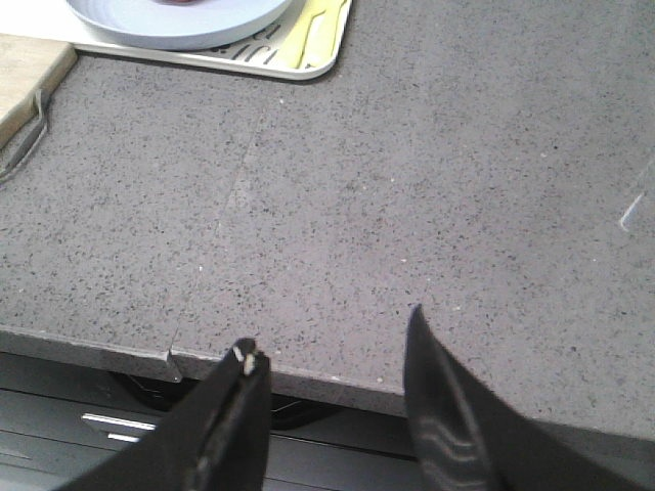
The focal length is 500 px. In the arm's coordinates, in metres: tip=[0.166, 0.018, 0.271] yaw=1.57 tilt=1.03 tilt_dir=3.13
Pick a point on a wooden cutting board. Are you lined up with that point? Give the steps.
Wooden cutting board: pixel (35, 63)
Spot straight below the gripper: below the picture
Offset right in the picture ≈ -0.239 m
Offset up in the picture ≈ 0.323 m
Picture right, in the arm's axes = (cos(yaw), sin(yaw)) = (cos(1.57), sin(1.57)) = (0.001, 1.000)
Picture up, in the arm's axes = (-sin(yaw), cos(yaw)) = (-1.000, 0.001)
Move = offset right × picture right + offset up × picture up = -0.239 × (0.001, 1.000) + 0.323 × (-1.000, 0.001) = (-0.323, -0.239) m
New position = tip + move = (0.166, 0.018) + (-0.323, -0.239) = (-0.157, -0.221) m
Distance to move = √((-0.323)² + (-0.239)²) = 0.402 m
Lined up (within 0.02 m)? 0.402 ≥ 0.02, so no
